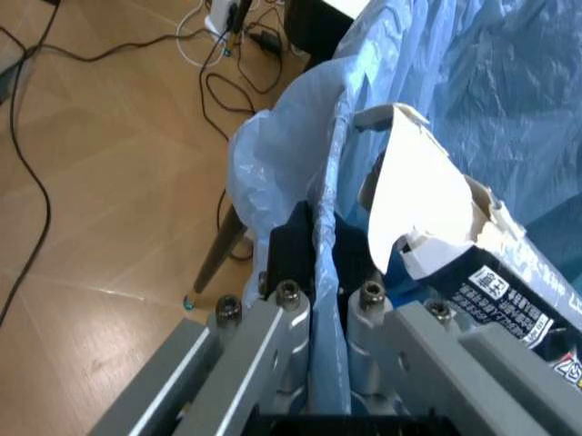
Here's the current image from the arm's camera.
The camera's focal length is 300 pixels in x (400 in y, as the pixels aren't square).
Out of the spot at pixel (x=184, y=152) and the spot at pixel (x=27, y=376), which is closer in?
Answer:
the spot at pixel (x=27, y=376)
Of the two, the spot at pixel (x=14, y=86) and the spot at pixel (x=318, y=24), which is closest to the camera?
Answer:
The spot at pixel (x=318, y=24) is nearer.
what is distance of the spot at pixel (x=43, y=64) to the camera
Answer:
The depth is 870 mm.
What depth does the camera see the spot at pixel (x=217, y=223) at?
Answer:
The camera is 949 mm from the spot at pixel (x=217, y=223).
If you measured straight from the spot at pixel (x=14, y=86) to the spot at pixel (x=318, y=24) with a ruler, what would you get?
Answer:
That's roughly 1007 mm.
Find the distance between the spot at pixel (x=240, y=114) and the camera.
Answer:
I'd estimate 1125 mm.
